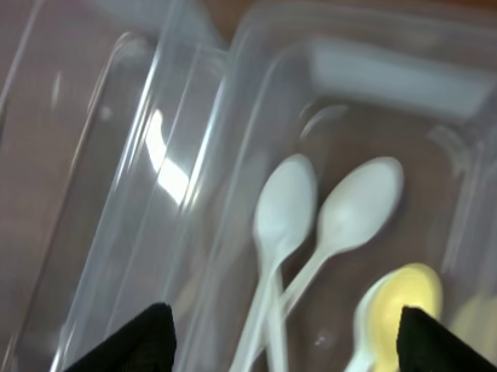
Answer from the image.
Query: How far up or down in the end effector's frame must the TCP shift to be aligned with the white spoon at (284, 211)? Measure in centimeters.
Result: Down by 4.4 cm.
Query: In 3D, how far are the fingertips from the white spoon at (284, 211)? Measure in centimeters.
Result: About 14.0 cm.
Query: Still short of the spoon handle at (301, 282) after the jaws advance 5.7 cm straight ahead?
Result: Yes.
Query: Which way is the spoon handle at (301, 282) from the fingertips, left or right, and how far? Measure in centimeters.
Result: Right by 0.9 cm.
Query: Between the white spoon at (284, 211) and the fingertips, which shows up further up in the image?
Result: The white spoon at (284, 211).
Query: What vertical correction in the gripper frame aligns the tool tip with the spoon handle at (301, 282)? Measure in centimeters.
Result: Down by 8.6 cm.
